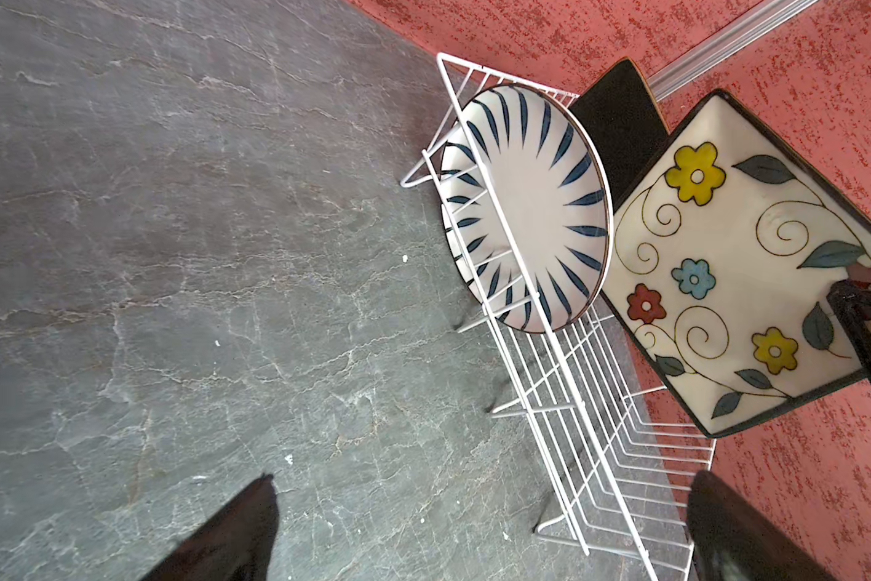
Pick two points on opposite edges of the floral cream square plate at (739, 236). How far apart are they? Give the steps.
Physical span: about 20.7 cm
Edge pixels: (669, 386), (842, 195)
Apparent span = sqrt((842 - 669)^2 + (386 - 195)^2) = 258 px
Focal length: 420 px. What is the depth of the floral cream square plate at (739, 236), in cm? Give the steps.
Distance = focal length * physical span / apparent span = 420 * 20.7 / 258 = 33.7 cm
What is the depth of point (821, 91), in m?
0.615
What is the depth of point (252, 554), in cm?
8.5
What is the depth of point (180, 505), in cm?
21.5
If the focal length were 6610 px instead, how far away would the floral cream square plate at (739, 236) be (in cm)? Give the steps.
Distance = focal length * physical span / apparent span = 6610 * 20.7 / 258 = 530.3 cm
